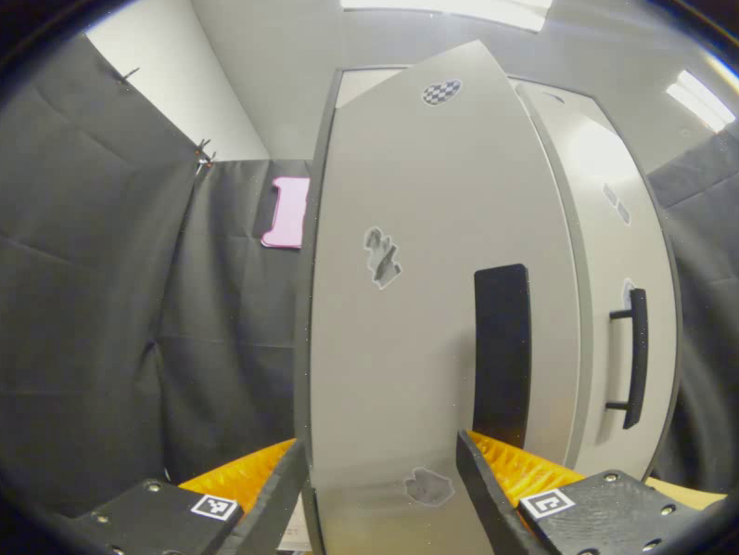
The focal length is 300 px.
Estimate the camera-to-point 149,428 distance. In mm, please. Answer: 608 mm, roughly.
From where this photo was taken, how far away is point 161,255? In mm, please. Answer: I'd say 820 mm.
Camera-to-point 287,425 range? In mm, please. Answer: Maybe 786 mm.
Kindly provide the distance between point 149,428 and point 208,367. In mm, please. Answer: Roughly 323 mm.
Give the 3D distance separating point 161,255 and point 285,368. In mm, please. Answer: My estimate is 598 mm.
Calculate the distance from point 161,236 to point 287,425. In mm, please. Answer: Close to 819 mm.
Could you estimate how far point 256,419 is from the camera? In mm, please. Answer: I'd estimate 772 mm.
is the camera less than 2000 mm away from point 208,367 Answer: yep
